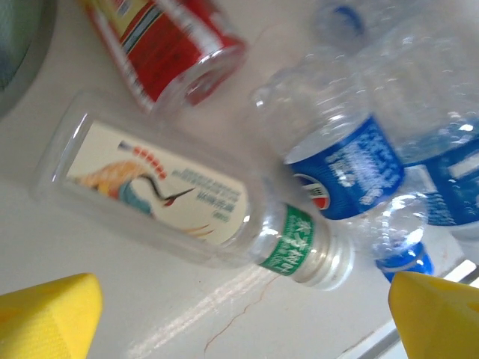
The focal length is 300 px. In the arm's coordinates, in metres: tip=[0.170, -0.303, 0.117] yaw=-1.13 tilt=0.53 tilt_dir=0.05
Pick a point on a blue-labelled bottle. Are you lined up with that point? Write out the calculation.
Blue-labelled bottle: at (344, 168)
Going straight down, the gripper lands at: (222, 256)
Gap right in the image ≈ 0.064 m
Gap up in the image ≈ 0.042 m
Image right, in the arm's axes = (cos(yaw), sin(yaw)) = (cos(-1.13), sin(-1.13)) = (0.427, -0.904)
Image up, in the arm's axes = (-sin(yaw), cos(yaw)) = (0.904, 0.427)
Move = gap right * image right + gap up * image up = 0.064 * (0.427, -0.904) + 0.042 * (0.904, 0.427) = (0.065, -0.040) m
Goal = tip + move = (0.170, -0.303) + (0.065, -0.040) = (0.235, -0.343) m
Length of the move = sqrt(0.065^2 + (-0.040)^2) = 0.076 m
Lined up (within 0.02 m)? 0.076 >= 0.02, so no
